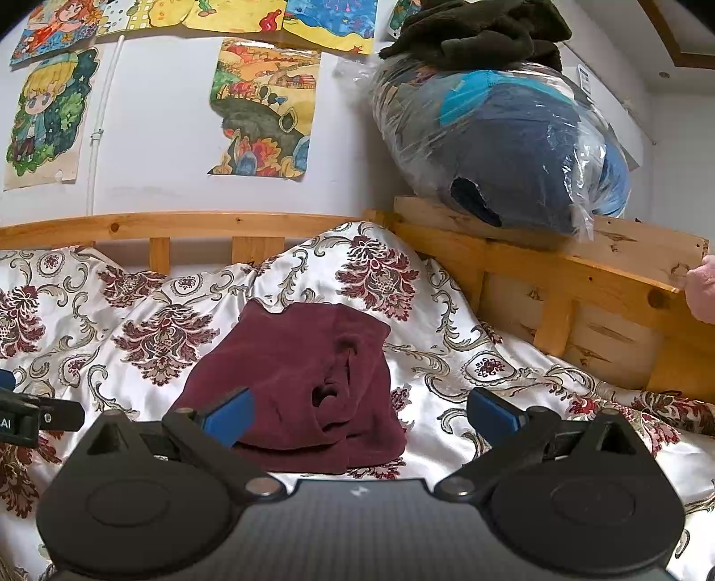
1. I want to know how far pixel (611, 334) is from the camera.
~14.0in
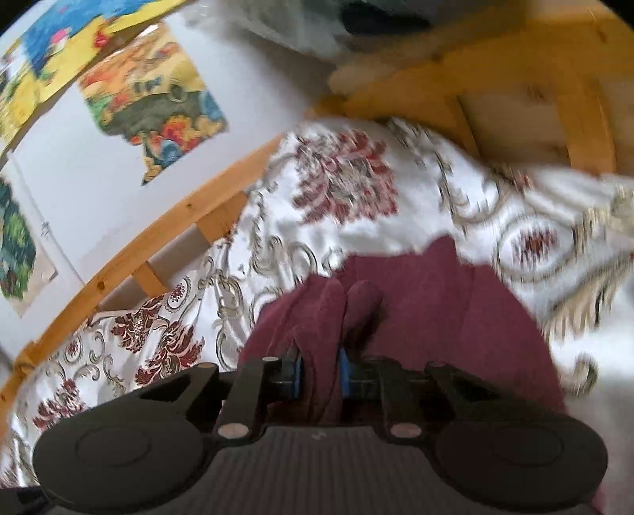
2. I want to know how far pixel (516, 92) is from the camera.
~8.2in
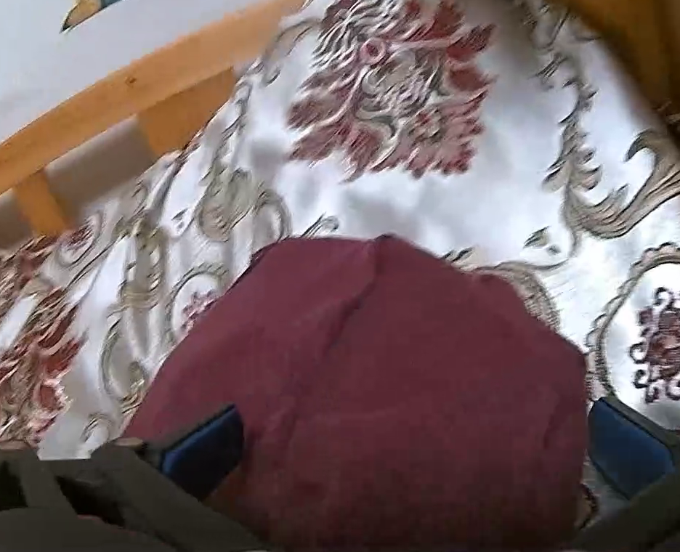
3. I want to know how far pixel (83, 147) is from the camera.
~23.3in
